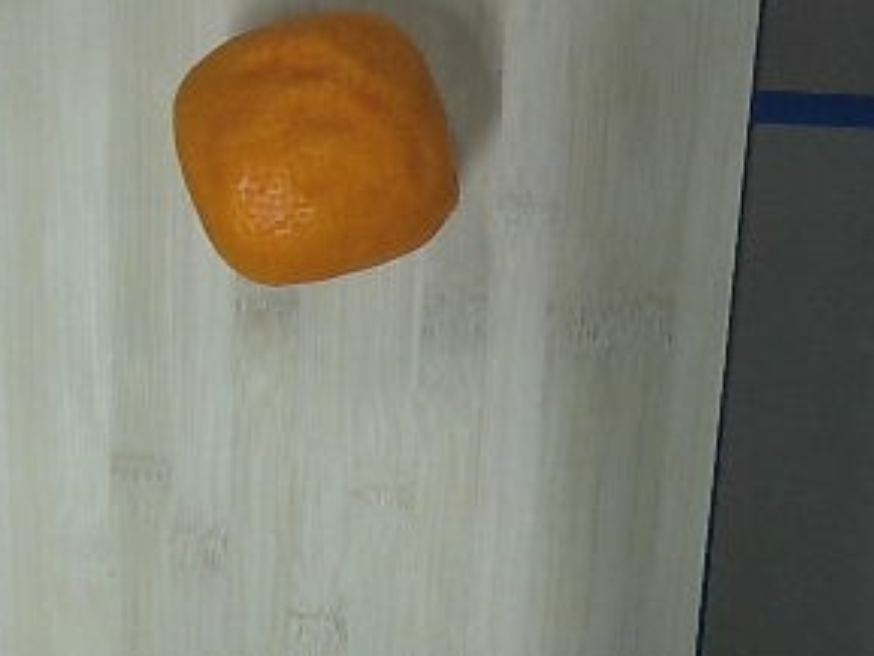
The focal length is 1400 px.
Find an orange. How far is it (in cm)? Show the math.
Pixel: (306, 125)
Edges: (186, 179), (444, 115)
Span in the image = √((444 - 186)² + (179 - 115)²) = 266 px
Physical span ≈ 6.8 cm
Distance = focal length · physical span / span in the image = 1400 · 6.8 / 266 = 35.8 cm
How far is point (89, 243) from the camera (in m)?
0.426
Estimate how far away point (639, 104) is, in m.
0.413
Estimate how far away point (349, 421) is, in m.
0.438
